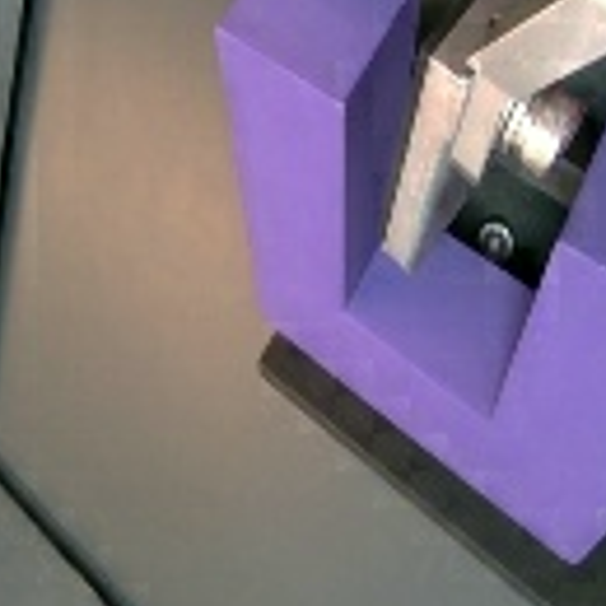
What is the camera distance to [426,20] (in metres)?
0.217

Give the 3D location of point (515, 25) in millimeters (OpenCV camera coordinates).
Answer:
(28, -28, 99)

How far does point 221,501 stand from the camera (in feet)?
0.974

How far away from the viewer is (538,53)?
9.7cm

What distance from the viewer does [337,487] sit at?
0.882 feet

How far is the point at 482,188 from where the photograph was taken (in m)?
0.214

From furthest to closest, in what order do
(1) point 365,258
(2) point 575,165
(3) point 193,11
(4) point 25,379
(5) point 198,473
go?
(4) point 25,379
(5) point 198,473
(3) point 193,11
(1) point 365,258
(2) point 575,165

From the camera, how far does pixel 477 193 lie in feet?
0.705

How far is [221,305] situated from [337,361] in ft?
0.245

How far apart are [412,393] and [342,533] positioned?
90 millimetres

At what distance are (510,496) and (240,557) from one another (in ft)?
0.433

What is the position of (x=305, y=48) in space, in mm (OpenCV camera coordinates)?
(0, -37, 138)

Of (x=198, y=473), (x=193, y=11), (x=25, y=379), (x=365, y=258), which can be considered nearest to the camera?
(x=365, y=258)

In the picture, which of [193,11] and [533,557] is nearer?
[533,557]

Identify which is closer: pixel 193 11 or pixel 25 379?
pixel 193 11

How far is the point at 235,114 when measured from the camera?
0.159 metres

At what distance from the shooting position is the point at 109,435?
320 mm

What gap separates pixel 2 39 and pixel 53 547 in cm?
18.2

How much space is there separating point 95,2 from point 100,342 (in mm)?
109

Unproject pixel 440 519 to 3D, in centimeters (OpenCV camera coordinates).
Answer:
(3.7, 4.4, 21.0)

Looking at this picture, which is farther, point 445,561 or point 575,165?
point 445,561

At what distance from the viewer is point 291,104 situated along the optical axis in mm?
143

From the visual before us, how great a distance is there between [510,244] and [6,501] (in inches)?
10.43
